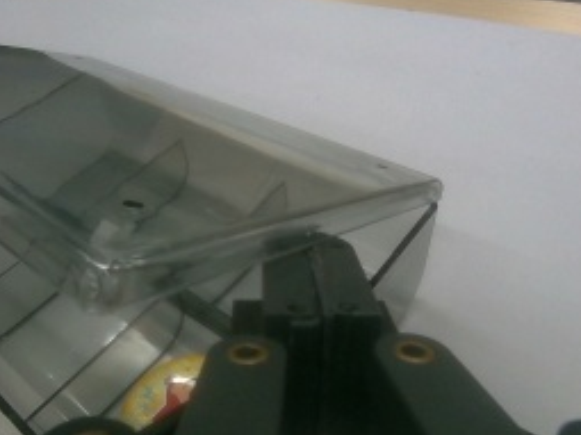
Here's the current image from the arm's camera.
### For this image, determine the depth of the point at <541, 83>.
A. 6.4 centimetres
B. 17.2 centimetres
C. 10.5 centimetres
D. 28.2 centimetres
D

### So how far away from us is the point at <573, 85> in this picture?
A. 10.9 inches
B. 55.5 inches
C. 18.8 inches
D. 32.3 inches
A

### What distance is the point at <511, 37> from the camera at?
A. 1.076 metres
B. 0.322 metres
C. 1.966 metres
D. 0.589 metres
B

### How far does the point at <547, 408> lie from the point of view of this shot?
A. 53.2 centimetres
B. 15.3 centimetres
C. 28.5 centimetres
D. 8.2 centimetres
B

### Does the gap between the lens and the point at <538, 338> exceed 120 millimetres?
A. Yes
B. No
A

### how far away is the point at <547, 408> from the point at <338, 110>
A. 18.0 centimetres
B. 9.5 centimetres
A

